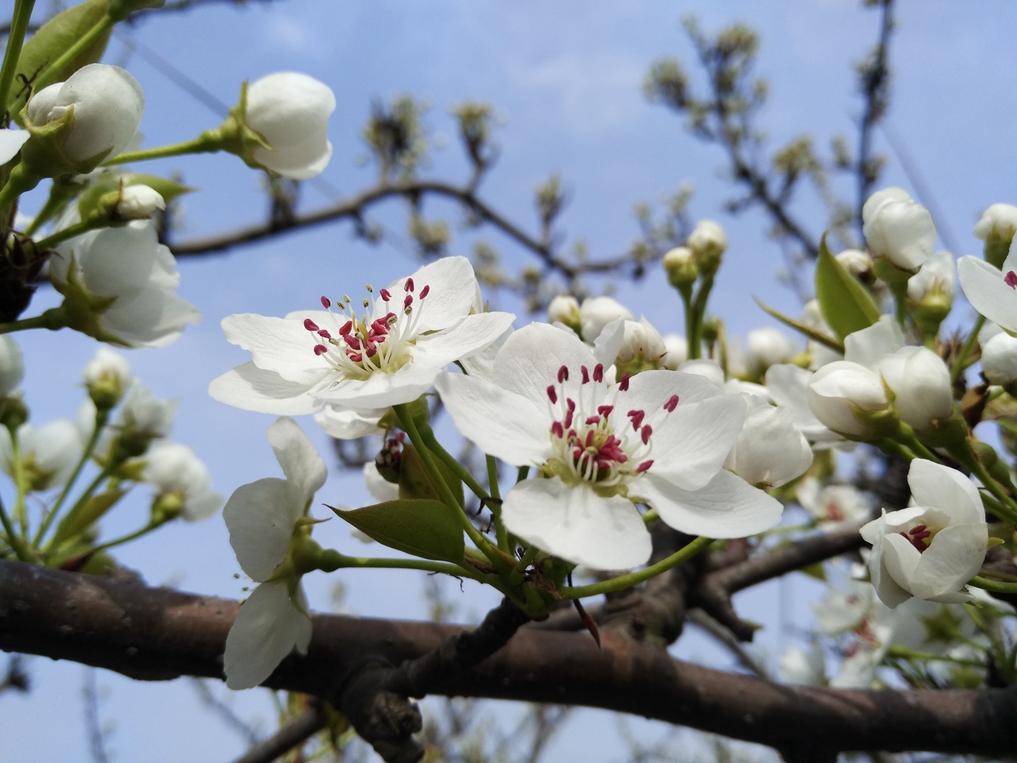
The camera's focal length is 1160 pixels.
Q: Estimate how far from the lens the blossom petal near (577, 524) is.
1) 113 millimeters
2) 78 millimeters
A: 1) 113 millimeters
Q: Tell me the width of the blossom petal near (577, 524) in the real world.
1) 15 millimeters
2) 62 millimeters
3) 30 millimeters
A: 1) 15 millimeters
Q: How far apart, point to point, are the flower center near (599, 430) and the green stem near (640, 574)?
A: 16 millimeters
Q: In this image, is the white flower bud near (93, 111) narrower than 35 millimeters?
1) No
2) Yes
A: 2) Yes
Q: Quick check: width of the flower center near (599, 430)?
A: 14 millimeters
